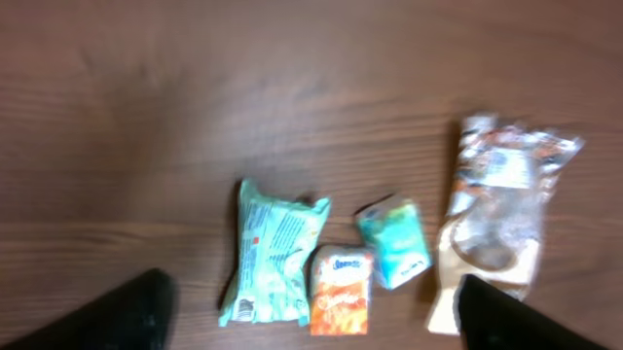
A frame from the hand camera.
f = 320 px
[request] quick one: does the teal pouch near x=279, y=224 have to move left or right to line up with the gripper?
[reply] Right.
[request] Is moving left what the orange pack must do to come in line with the stationary gripper?
[reply] Yes.
[request] Would the gripper's fingertips pass the teal pouch on a forward move of 6cm?
[reply] No.
